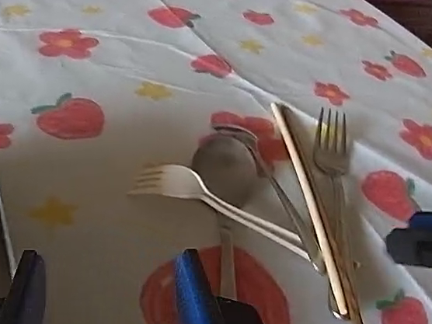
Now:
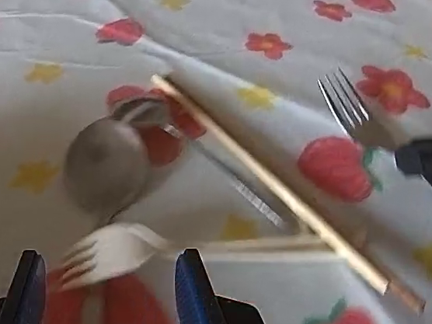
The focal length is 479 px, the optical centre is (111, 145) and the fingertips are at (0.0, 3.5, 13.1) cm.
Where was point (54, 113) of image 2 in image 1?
[169, 126]
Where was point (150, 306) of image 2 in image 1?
[274, 290]
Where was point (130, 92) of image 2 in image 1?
[229, 117]
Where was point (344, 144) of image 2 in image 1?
[394, 177]
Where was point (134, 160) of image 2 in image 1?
[252, 170]
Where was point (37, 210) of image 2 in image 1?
[171, 205]
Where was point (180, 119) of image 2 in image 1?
[269, 144]
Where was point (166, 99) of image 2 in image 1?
[261, 127]
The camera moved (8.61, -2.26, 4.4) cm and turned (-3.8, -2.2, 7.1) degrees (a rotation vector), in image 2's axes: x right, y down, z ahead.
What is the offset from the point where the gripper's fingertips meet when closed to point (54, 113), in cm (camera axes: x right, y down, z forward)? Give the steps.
Same point in image 1: (169, 126)
Lens distortion: small
Without the rotation = (169, 126) rotated by (3.8, 2.2, -7.1) degrees = (183, 86)
Parallax in x = 183 - 54 = 129 px
Pixels from centre = 183 - 111 = 72 px
Depth = (focal length * move right - pixels from centre * move ahead) / parallax = (479 * 8.61 - 72 * 4.4) / 129 = (4124.19 - 316.8) / 129 = 3807.39 / 129 = 29.5 cm
Right of the camera = (x - centre x) * depth / focal length = (54 - 111) * 29.5 / 479 = -3.5 cm
Down from the camera = (y - centre y) * depth / focal length = (113 - 145) * 29.5 / 479 = -2.0 cm
From the fingertips = (right, down, depth) - fingertips = (-3.5, -2.0, 29.5) - (0.0, 3.5, 13.1) = (-3.5, -5.5, 16.4) cm
Is that point where the fingertips would close? no
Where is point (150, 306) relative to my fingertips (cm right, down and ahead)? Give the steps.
Same point in image 1: (274, 290)
Lens distortion: too large to triangulate
Depth by eye: about 20.1 cm
Right of the camera: about 1.7 cm
Down from the camera: about 7.1 cm
From the fingertips = (right, down, depth) - fingertips = (1.7, 7.1, 20.1) - (0.0, 3.5, 13.1) = (1.7, 3.6, 7.0) cm
Is that point where the fingertips would close? no
